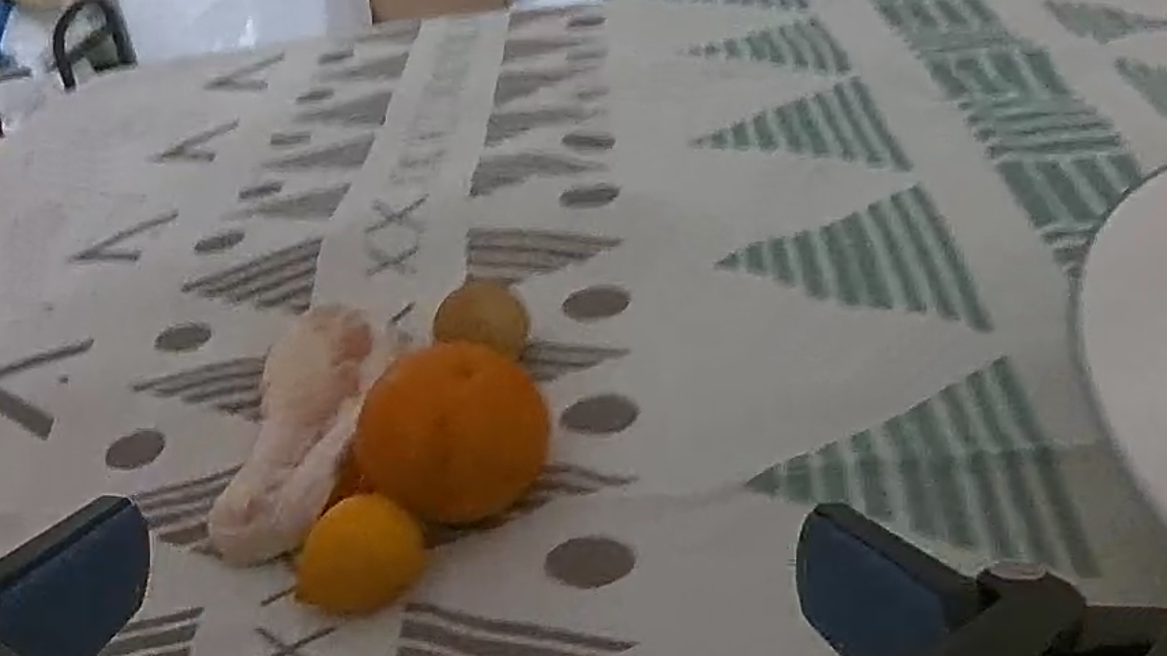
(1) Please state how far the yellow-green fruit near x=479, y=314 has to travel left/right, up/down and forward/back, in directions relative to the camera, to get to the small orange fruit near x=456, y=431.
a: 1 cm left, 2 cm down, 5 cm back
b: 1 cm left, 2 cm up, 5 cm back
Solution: a
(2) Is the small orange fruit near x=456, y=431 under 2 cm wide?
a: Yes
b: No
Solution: b
